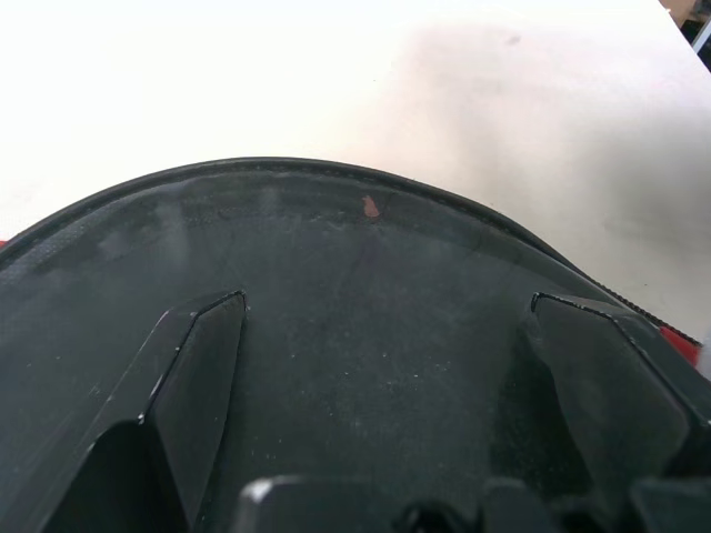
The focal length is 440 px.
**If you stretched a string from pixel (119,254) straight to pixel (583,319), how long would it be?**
around 113 millimetres

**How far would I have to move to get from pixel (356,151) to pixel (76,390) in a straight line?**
around 128 millimetres

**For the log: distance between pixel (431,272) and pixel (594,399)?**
around 51 millimetres

